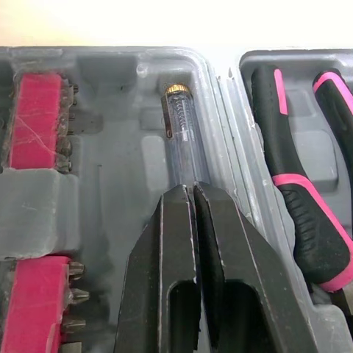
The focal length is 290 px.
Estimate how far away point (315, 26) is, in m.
0.173
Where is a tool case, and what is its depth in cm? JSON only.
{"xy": [114, 158], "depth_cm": 11.8}
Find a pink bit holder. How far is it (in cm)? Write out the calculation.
Location: (42, 110)
Edges: (12, 118), (68, 123)
Size in pixels = sqrt((68 - 12)**2 + (123 - 118)**2) = 56 px
True size ~ 2.1 cm
Depth = focal length * true size / size in pixels = 290 * 2.1 / 56 = 10.9 cm
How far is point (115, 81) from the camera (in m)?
0.131
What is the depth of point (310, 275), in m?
0.099
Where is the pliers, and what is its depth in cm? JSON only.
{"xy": [294, 191], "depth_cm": 10.7}
